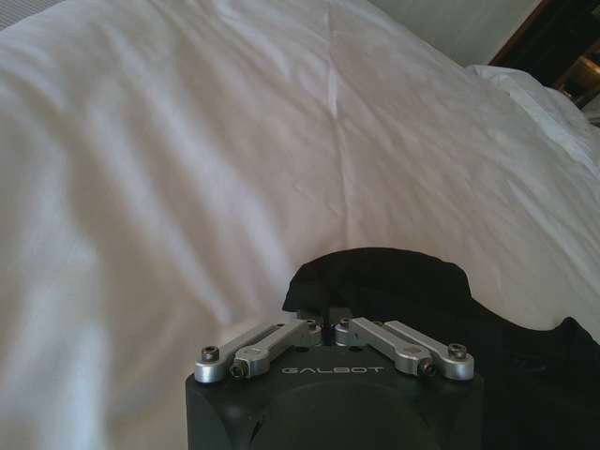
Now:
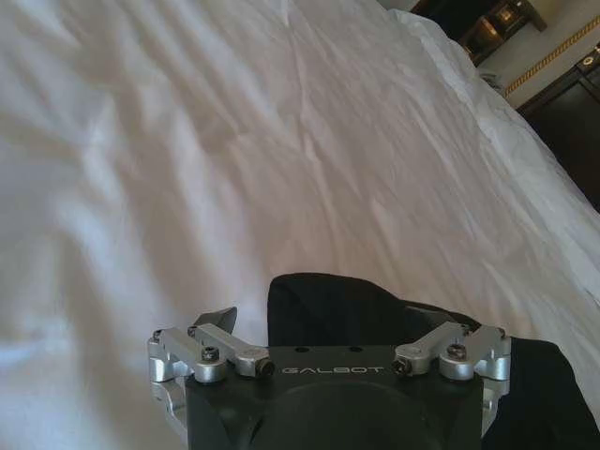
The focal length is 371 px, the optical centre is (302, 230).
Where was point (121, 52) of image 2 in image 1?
[20, 225]
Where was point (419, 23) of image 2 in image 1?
[505, 75]
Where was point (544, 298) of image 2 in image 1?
out of view
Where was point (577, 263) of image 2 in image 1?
out of view
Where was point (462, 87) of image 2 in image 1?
[573, 142]
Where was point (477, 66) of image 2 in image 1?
[583, 109]
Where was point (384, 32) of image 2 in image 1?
[465, 94]
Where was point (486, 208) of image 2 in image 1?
out of view
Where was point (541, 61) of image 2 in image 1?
out of view
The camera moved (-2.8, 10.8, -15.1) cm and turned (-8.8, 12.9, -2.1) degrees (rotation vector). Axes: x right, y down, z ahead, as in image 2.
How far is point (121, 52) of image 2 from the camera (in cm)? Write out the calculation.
Match in image 1: (20, 225)
Lens distortion: small
With the camera's turn undone = (20, 225) rotated by (8.8, -12.9, 2.1) degrees = (-148, 144)
Disparity in x = -148 - 121 = -269 px
Pixels from centre = -148 - 302 = -450 px
Depth = (focal length * move right - pixels from centre * move ahead) / disparity = (371 * (-2.8) - (-450) * (-15.1)) / (-269) = (-1038.8 - 6795) / (-269) = -7833.8 / (-269) = 29.1 cm
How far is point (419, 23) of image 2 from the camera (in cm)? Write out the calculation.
Match in image 1: (505, 75)
Lens distortion: small
With the camera's turn undone = (505, 75) rotated by (8.8, -12.9, 2.1) degrees = (424, 28)
Disparity in x = 424 - 419 = 5 px, too small to triangulate
Estimated depth ~ 156.3 cm
